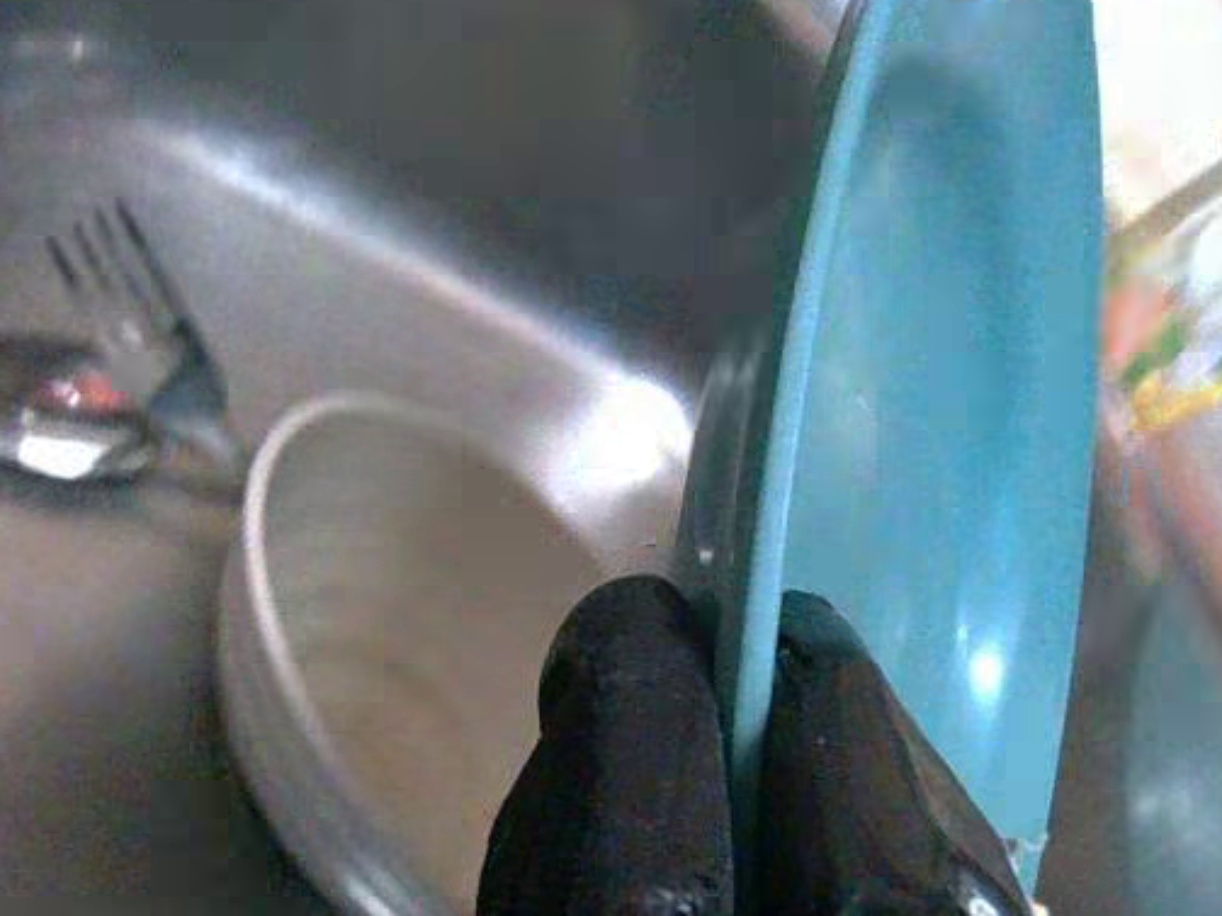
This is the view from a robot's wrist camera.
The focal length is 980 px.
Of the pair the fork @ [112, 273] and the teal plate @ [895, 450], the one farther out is the fork.
